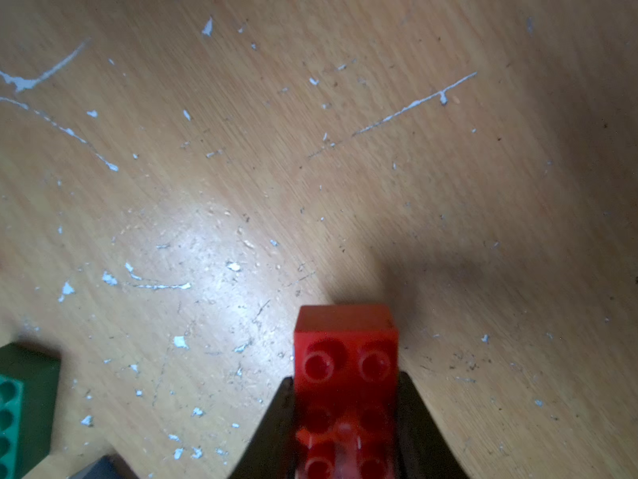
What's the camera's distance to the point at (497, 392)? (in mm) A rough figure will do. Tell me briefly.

Maybe 139 millimeters.

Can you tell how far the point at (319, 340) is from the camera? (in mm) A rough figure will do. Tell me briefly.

76 millimeters from the camera.

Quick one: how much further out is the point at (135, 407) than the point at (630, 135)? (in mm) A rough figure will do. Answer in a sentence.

It's 50 millimeters deeper.

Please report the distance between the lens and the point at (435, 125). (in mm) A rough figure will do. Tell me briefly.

Maybe 122 millimeters.

